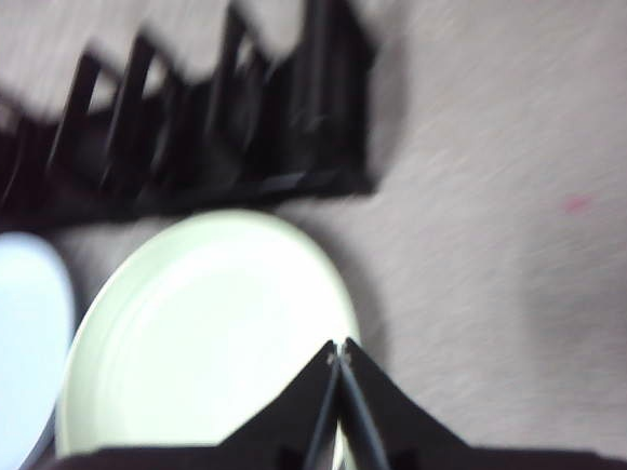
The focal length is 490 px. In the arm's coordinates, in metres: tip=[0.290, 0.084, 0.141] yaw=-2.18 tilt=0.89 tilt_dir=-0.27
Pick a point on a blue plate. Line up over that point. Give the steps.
Blue plate: at (18, 346)
Going straight down, the gripper lands at: (434, 417)
Gap right in the picture: about -0.317 m
Gap up in the picture: about 0.063 m
Picture right, in the arm's axes = (cos(yaw), sin(yaw)) = (cos(-2.18), sin(-2.18)) = (-0.572, -0.820)
Picture up, in the arm's axes = (-sin(yaw), cos(yaw)) = (0.820, -0.572)
Move = gap right * picture right + gap up * picture up = -0.317 * (-0.572, -0.820) + 0.063 * (0.820, -0.572) = (0.233, 0.224) m
Target = tip + move = (0.290, 0.084) + (0.233, 0.224) = (0.523, 0.308) m
Length of the move = sqrt(0.233^2 + 0.224^2) = 0.323 m
Lined up already (within 0.02 m)? 0.323 >= 0.02, so no
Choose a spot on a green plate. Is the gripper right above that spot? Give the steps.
Green plate: at (203, 336)
Going straight down, the gripper lands at: (434, 417)
Gap right in the picture: about -0.145 m
Gap up in the picture: about 0.054 m
Picture right, in the arm's axes = (cos(yaw), sin(yaw)) = (cos(-2.18), sin(-2.18)) = (-0.572, -0.820)
Picture up, in the arm's axes = (-sin(yaw), cos(yaw)) = (0.820, -0.572)
Move = gap right * picture right + gap up * picture up = -0.145 * (-0.572, -0.820) + 0.054 * (0.820, -0.572) = (0.127, 0.088) m
Target = tip + move = (0.290, 0.084) + (0.127, 0.088) = (0.417, 0.172) m
Length of the move = sqrt(0.127^2 + 0.088^2) = 0.155 m
Lined up (within 0.02 m)? 0.155 >= 0.02, so no
